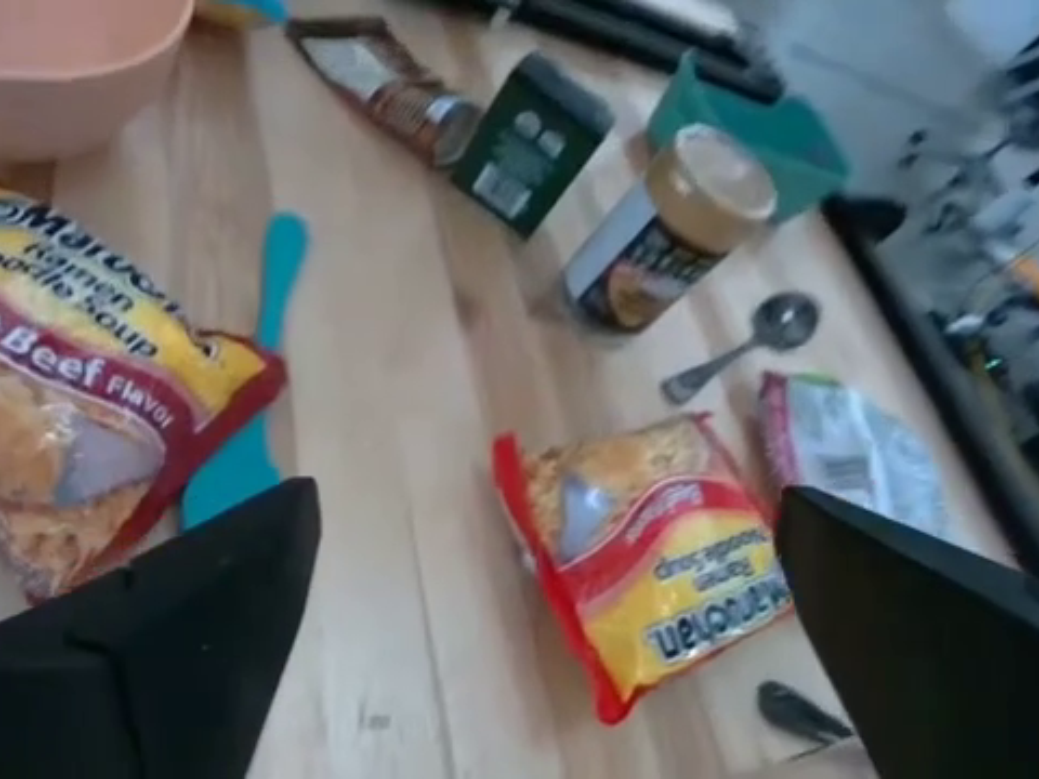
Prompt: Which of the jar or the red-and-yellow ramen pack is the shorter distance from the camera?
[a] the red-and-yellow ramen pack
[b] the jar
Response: a

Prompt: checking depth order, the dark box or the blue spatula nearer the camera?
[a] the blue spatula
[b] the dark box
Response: a

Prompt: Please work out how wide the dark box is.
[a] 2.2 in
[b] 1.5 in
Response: a

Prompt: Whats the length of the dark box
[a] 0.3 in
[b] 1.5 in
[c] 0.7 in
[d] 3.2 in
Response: d

